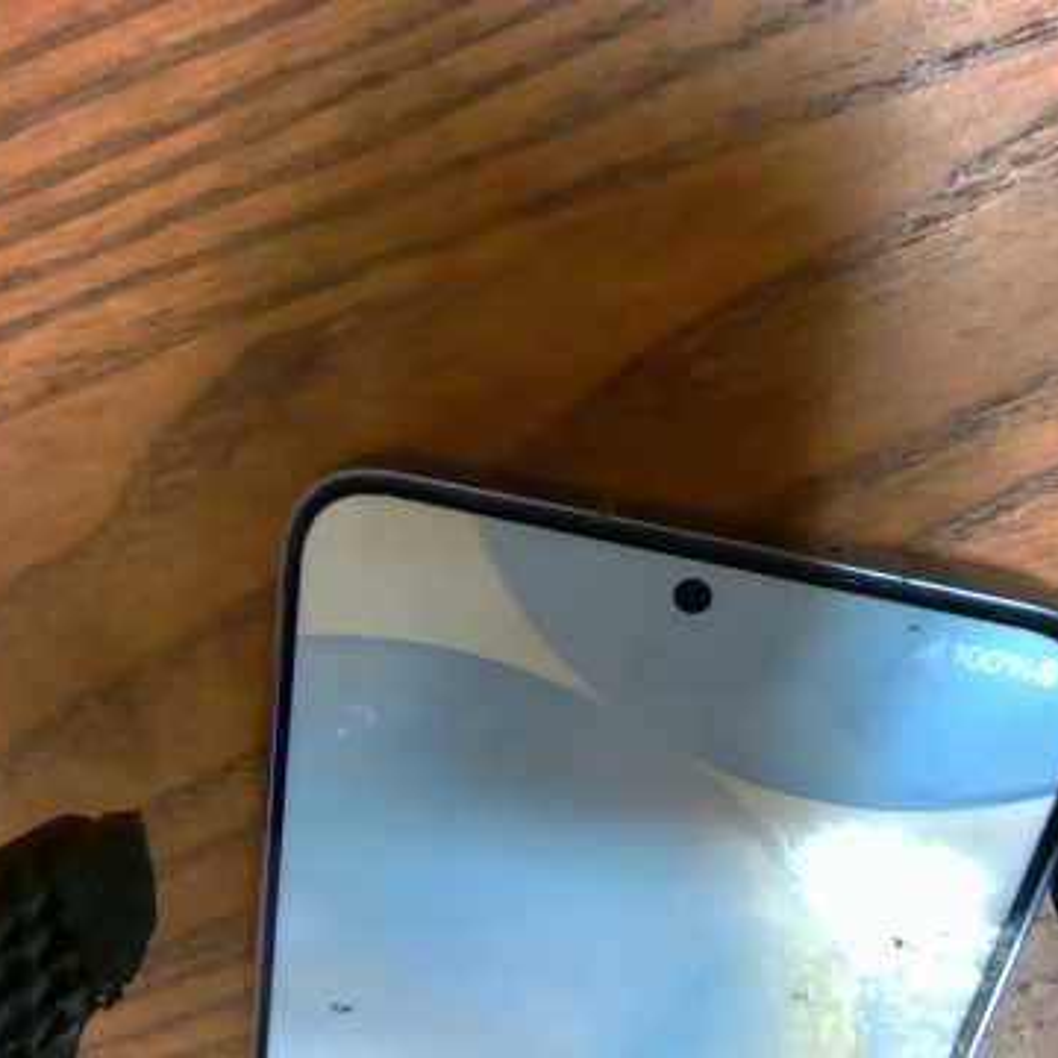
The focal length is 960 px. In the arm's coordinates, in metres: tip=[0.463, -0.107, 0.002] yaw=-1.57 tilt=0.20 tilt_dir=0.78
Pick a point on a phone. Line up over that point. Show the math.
Phone: pixel (686, 762)
Spot straight below the gripper: (570, 847)
Error right in the image: about 0.011 m
Error up in the image: about 0.011 m
Image right, in the arm's axes = (cos(yaw), sin(yaw)) = (cos(-1.57), sin(-1.57)) = (0.001, -1.000)
Image up, in the arm's axes = (-sin(yaw), cos(yaw)) = (1.000, 0.001)
Move = error right * image right + error up * image up = 0.011 * (0.001, -1.000) + 0.011 * (1.000, 0.001) = (0.011, -0.011) m
Goal = tip + move = (0.463, -0.107) + (0.011, -0.011) = (0.474, -0.118) m
Distance to move = sqrt(0.011^2 + (-0.011)^2) = 0.016 m
Lined up already (within 0.02 m)? 0.016 < 0.02, so yes
